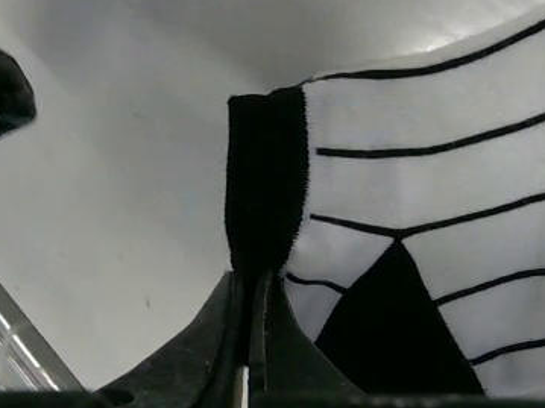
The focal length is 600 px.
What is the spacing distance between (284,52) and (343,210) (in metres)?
0.044

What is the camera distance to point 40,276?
0.260m

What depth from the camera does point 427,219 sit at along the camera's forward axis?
13.9cm

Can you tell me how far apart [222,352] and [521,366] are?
7.9cm

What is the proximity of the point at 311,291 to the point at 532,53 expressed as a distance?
3.03 inches

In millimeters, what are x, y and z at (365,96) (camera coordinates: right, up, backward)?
(22, 25, -139)

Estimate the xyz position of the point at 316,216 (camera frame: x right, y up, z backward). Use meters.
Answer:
(0.011, -0.003, -0.150)

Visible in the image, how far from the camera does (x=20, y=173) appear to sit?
24.5 centimetres

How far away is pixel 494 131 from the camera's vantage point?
127 mm

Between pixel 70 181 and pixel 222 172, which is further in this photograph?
pixel 70 181

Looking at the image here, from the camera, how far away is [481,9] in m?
0.124

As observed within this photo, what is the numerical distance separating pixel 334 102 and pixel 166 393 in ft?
0.285

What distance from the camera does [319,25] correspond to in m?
0.147

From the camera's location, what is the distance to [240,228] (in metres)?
0.142

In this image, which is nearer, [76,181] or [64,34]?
[64,34]

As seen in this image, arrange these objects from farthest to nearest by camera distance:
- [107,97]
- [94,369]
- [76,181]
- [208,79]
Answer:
[94,369]
[76,181]
[107,97]
[208,79]

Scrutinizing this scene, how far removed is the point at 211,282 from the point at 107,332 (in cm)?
7.1

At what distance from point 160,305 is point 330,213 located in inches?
3.70

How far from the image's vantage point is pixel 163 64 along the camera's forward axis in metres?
0.181

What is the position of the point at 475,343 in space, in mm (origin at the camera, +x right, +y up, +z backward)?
(48, -33, -138)

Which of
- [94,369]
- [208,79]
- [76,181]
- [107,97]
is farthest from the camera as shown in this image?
[94,369]

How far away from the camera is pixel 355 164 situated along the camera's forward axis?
0.143 m

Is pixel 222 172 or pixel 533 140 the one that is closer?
pixel 533 140
